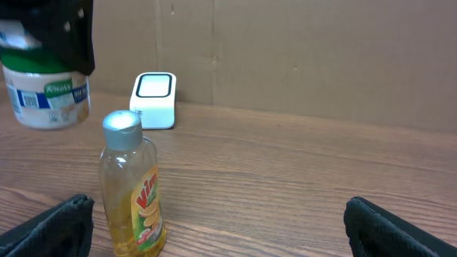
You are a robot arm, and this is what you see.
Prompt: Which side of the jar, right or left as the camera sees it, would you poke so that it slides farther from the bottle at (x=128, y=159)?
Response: Right

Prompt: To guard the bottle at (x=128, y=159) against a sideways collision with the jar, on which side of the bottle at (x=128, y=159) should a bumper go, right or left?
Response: Left

